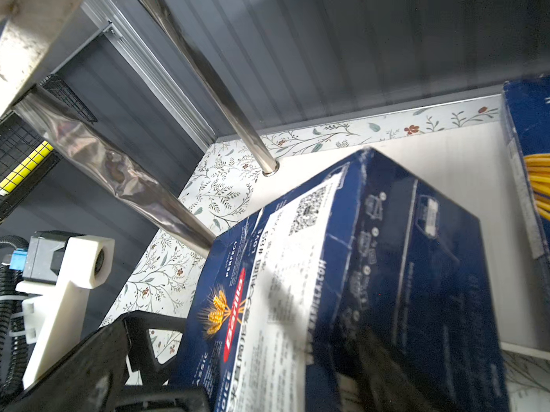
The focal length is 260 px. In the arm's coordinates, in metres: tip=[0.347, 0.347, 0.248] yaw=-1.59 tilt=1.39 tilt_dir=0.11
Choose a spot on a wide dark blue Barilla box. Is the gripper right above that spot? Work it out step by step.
Wide dark blue Barilla box: pixel (360, 252)
Spot straight below the gripper: (257, 354)
Error right in the picture ≈ 0.051 m
Error up in the picture ≈ 0.016 m
Picture right, in the arm's axes = (cos(yaw), sin(yaw)) = (cos(-1.59), sin(-1.59)) = (-0.019, -1.000)
Picture up, in the arm's axes = (-sin(yaw), cos(yaw)) = (1.000, -0.019)
Move = error right × picture right + error up × picture up = 0.051 × (-0.019, -1.000) + 0.016 × (1.000, -0.019) = (0.015, -0.051) m
Target = tip + move = (0.347, 0.347) + (0.015, -0.051) = (0.362, 0.296) m
Length of the move = √(0.015² + (-0.051)²) = 0.053 m
Lined up (within 0.02 m)? 0.053 ≥ 0.02, so no
